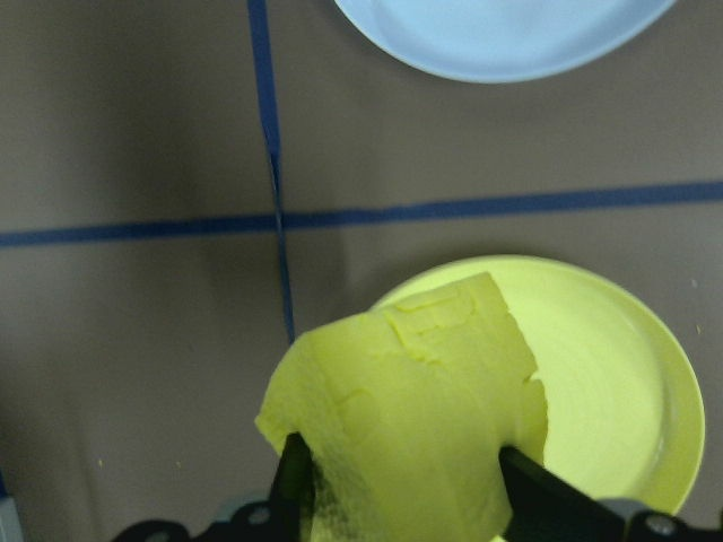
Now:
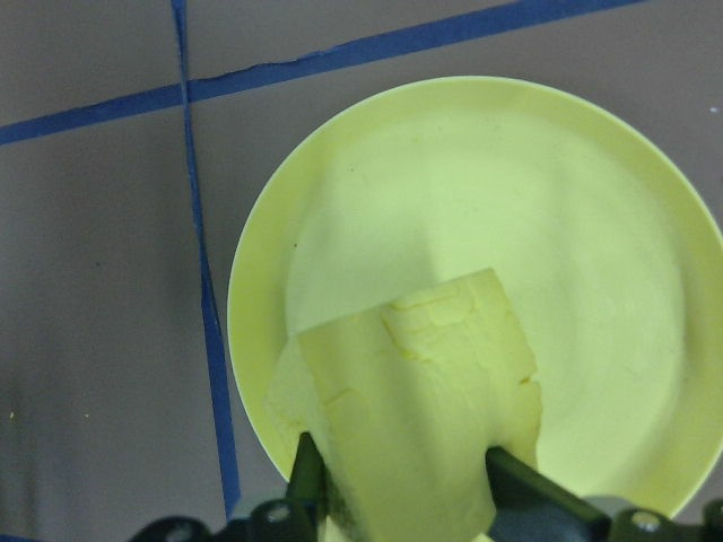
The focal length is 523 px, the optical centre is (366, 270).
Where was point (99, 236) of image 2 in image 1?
[194, 328]
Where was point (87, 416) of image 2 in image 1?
[180, 469]
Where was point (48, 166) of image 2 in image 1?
[139, 266]
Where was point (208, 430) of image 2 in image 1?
hidden
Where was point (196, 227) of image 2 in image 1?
[287, 328]
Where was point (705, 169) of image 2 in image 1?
[685, 322]
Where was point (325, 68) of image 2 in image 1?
[407, 218]
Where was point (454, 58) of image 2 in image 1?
[512, 224]
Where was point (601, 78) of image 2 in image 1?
[620, 253]
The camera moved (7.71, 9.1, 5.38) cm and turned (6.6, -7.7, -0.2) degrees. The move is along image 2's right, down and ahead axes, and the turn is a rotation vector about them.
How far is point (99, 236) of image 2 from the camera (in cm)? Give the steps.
Same point in image 1: (194, 328)
Lens distortion: small
Without the rotation = (194, 328) rotated by (-6.6, 7.7, 0.2) degrees = (266, 387)
Parallax in x = 266 - 99 = 167 px
Pixels from centre = 266 - 366 = -100 px
Depth = (focal length * move right - pixels from centre * move ahead) / parallax = (523 * 7.71 - (-100) * 5.38) / 167 = (4032.33 - (-538)) / 167 = 4570.33 / 167 = 27.4 cm
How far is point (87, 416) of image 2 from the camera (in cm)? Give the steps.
Same point in image 1: (180, 469)
Lens distortion: small
Without the rotation = (180, 469) rotated by (-6.6, 7.7, 0.2) degrees = (248, 532)
Parallax in x = 248 - 87 = 161 px
Pixels from centre = 248 - 366 = -118 px
Depth = (focal length * move right - pixels from centre * move ahead) / parallax = (523 * 7.71 - (-118) * 5.38) / 161 = (4032.33 - (-634.84)) / 161 = 4667.17 / 161 = 29.0 cm
